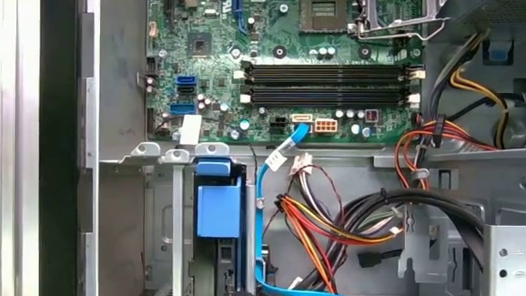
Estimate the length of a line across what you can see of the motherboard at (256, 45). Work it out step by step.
Actual size ≈ 24.4 cm
Opposite edges: (147, 45), (421, 45)
Size in the image = 421 - 147 = 274 px
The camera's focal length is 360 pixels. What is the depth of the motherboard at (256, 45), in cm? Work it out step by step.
Distance from the camera = focal length · actual size / size in the image = 360 · 24.4 / 274 = 32.1 cm
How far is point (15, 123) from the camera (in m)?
0.352
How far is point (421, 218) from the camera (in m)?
0.275
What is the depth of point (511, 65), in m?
0.320
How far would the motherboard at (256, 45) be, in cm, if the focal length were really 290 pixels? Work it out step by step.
Distance from the camera = focal length · actual size / size in the image = 290 · 24.4 / 274 = 25.8 cm
